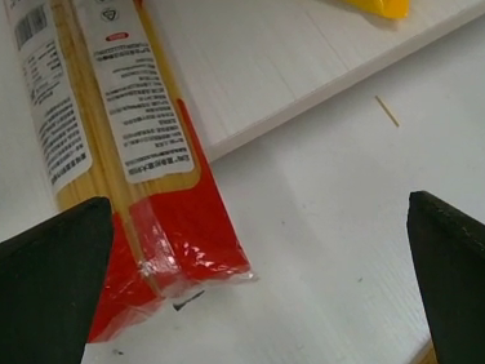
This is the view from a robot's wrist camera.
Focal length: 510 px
Input: Tool tip moves 210 mm along its heading. Still short of the red pack at (101, 98) afterwards? Write 1 for yes and 0 for no.
Output: 0
Input: Is the red pack at (101, 98) located at the right of the gripper, in this picture? Write 1 for yes and 0 for no.
Output: 0
